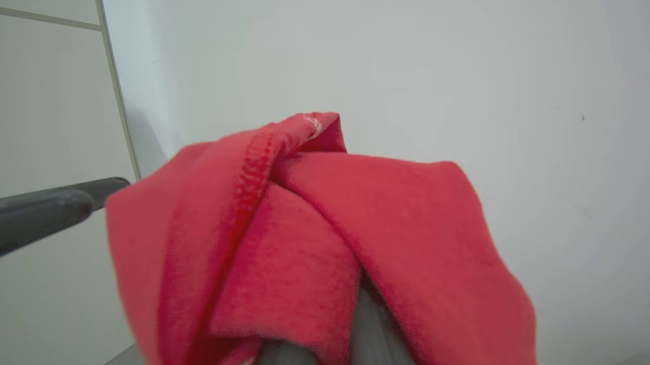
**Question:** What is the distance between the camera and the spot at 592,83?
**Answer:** 0.432 m

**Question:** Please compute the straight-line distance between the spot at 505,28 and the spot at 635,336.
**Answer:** 0.630 m

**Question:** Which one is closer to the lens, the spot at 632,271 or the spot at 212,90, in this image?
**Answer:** the spot at 632,271

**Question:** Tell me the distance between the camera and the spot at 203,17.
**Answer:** 0.753 m

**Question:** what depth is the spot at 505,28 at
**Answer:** 0.472 m

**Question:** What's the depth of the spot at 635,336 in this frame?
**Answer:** 0.465 m

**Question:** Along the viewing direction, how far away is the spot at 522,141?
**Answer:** 0.496 m

